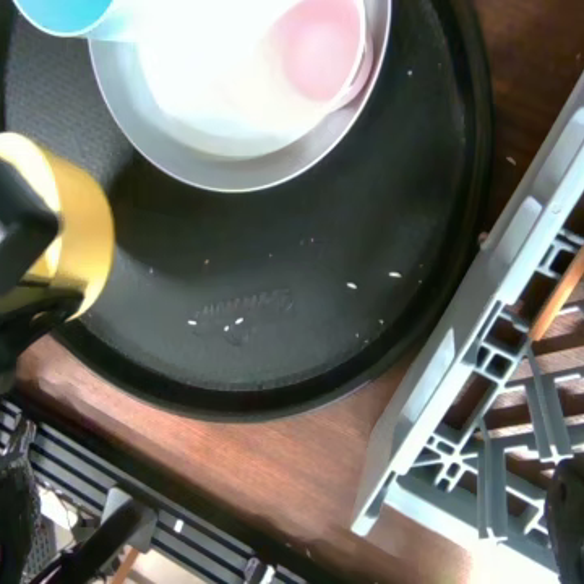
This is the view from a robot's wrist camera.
depth from camera for the grey plate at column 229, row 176
Measure in cm. Number only. -> 32.9
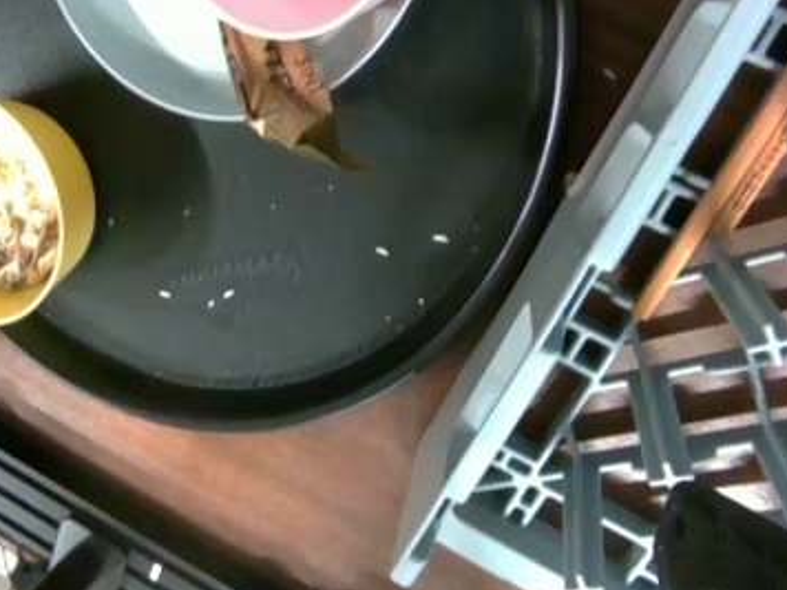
depth from camera for the grey plate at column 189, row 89
Measure in cm. Number only. -> 33.3
